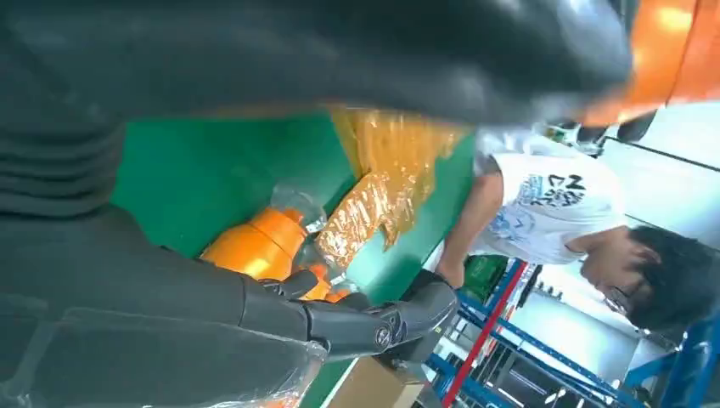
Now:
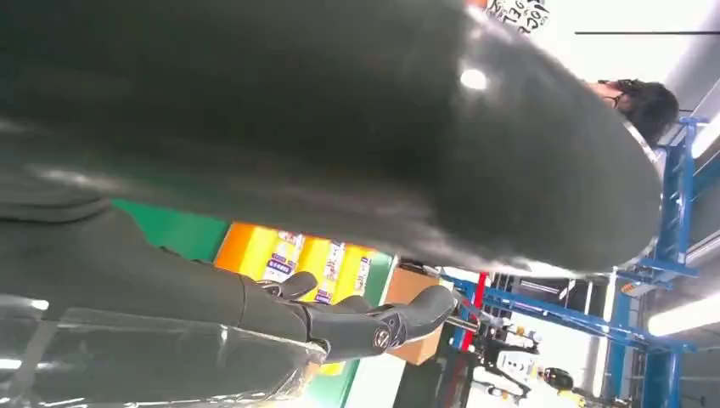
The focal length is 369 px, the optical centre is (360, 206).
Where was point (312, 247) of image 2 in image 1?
hidden
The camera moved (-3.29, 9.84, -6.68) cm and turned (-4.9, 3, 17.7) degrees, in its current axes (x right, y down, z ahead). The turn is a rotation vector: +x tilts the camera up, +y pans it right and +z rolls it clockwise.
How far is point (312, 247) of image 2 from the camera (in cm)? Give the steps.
Match in image 1: hidden, so can't triangulate
Estimated depth: about 42.5 cm
